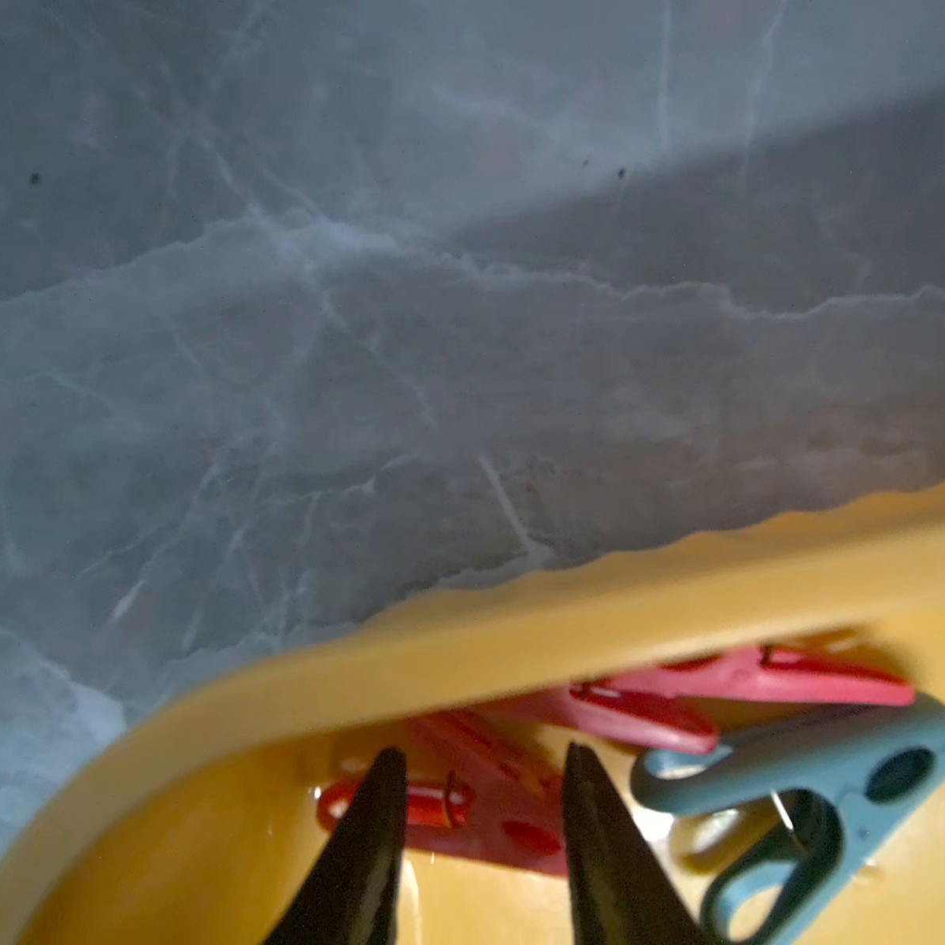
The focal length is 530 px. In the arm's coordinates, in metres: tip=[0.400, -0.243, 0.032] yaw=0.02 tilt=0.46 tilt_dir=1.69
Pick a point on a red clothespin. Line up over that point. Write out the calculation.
Red clothespin: pixel (498, 812)
Going straight down, the gripper lands at: (494, 774)
Gap right in the picture ≈ 0.001 m
Gap up in the picture ≈ -0.007 m
Picture right, in the arm's axes = (cos(yaw), sin(yaw)) = (cos(0.02), sin(0.02)) = (1.000, 0.020)
Picture up, in the arm's axes = (-sin(yaw), cos(yaw)) = (-0.020, 1.000)
Move = gap right × picture right + gap up × picture up = 0.001 × (1.000, 0.020) + (-0.007) × (-0.020, 1.000) = (0.001, -0.007) m
Target = tip + move = (0.400, -0.243) + (0.001, -0.007) = (0.401, -0.250) m
Length of the move = √(0.001² + (-0.007)²) = 0.007 m
Lined up to begin with (within 0.02 m)? 0.007 < 0.02, so yes
